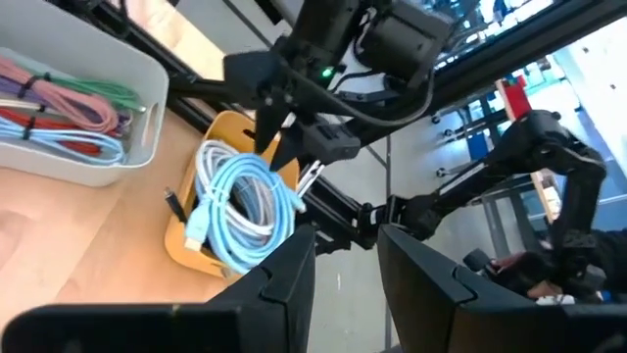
- the yellow tray near (231, 123) L/R: Left.
- fingertip plane to the yellow tray near (231, 123): 34.1 cm.
